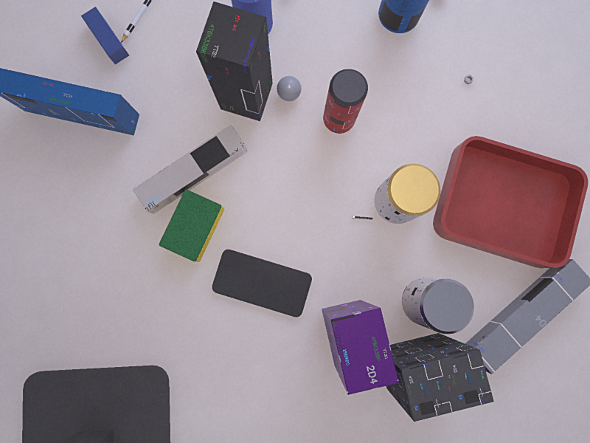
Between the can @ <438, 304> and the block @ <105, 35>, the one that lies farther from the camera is the block.
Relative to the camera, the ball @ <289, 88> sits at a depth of 0.735 m.
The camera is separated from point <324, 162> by 0.761 m.
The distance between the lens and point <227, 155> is 0.723 m.
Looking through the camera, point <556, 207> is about 0.754 m away.
